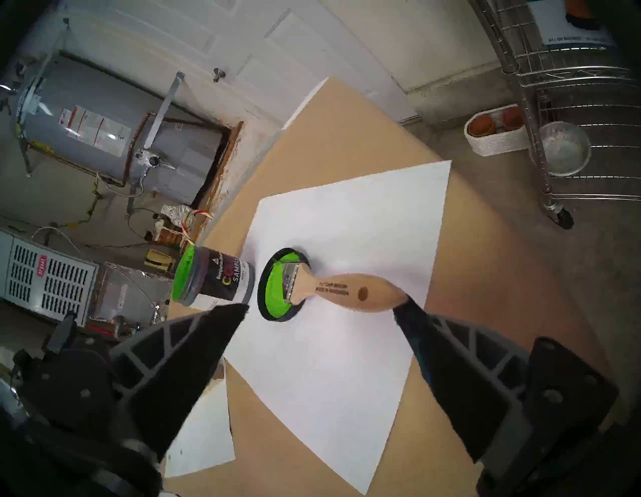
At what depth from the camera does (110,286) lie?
129.2cm

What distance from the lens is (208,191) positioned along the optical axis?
1615 millimetres

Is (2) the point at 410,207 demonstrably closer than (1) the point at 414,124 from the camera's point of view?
Yes

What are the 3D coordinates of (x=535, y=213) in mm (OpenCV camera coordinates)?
(710, -95, 689)

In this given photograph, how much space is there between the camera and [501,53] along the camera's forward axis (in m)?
0.278

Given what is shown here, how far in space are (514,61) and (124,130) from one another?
1.781 metres

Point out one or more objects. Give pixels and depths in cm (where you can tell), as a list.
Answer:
- white paper sheet [347, 375]: 15.5 cm
- black lid [277, 295]
- paint can [214, 279]: 26.2 cm
- brush [332, 289]: 14.6 cm

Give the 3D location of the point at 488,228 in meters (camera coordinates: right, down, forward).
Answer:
(0.092, -0.007, 0.123)

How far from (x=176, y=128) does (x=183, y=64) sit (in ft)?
1.291

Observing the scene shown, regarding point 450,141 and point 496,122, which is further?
point 450,141

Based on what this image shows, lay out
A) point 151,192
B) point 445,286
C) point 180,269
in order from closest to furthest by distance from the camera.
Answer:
point 445,286, point 180,269, point 151,192

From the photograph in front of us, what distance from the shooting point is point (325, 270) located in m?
0.205

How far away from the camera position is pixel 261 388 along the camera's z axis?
215mm

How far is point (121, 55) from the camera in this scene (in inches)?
43.54

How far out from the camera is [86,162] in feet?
4.199

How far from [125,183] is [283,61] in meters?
1.286

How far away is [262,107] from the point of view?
1480 mm

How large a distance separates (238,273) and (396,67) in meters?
1.072
